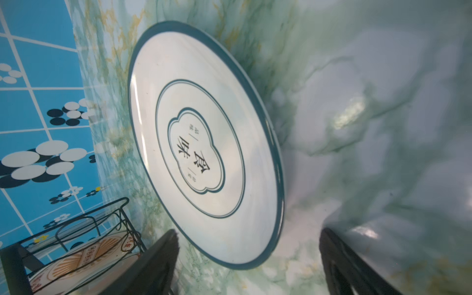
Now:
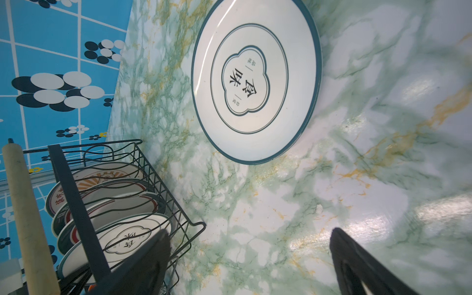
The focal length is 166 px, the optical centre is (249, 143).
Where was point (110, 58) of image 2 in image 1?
[80, 118]
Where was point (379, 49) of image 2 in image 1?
[377, 110]
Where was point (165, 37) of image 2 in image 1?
[112, 96]
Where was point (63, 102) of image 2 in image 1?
[45, 172]
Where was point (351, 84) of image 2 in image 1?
[338, 166]
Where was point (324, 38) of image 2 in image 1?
[279, 94]
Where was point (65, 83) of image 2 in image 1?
[40, 155]
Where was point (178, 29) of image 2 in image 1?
[119, 86]
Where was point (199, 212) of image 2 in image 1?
[194, 287]
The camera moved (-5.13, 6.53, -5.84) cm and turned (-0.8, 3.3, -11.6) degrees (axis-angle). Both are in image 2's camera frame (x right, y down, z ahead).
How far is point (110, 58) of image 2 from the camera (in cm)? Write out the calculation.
In image 1: (80, 118)
Lens distortion: small
With the camera's turn undone = (80, 118) rotated by (0.8, -3.3, 11.6) degrees = (68, 77)
Disparity in x = 68 - 110 = -42 px
Pixels from centre = 68 - 249 = -181 px
Depth = (focal length · move right - pixels from centre · move ahead) / disparity = (166 · (-5.13) - (-181) · (-5.84)) / (-42) = (-851.58 - 1057.04) / (-42) = -1908.62 / (-42) = 45.4 cm
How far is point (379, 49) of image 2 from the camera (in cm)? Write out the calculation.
In image 1: (377, 110)
Lens distortion: small, but non-square pixels can throw off triangulation
Estimated depth ≈ 12.7 cm
